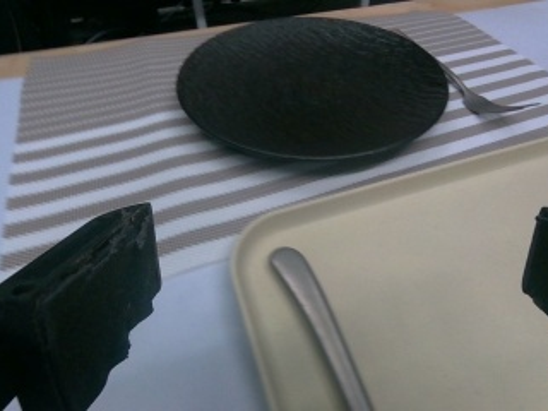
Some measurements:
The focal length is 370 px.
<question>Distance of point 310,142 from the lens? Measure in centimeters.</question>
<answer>24.8</answer>
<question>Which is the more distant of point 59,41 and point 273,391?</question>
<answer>point 59,41</answer>
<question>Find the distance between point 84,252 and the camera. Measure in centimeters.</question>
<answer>7.0</answer>
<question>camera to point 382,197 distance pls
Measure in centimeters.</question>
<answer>22.0</answer>
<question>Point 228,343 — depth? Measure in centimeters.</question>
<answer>17.5</answer>
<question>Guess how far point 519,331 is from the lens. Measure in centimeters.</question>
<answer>16.6</answer>
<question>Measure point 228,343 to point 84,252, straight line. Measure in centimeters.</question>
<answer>11.9</answer>
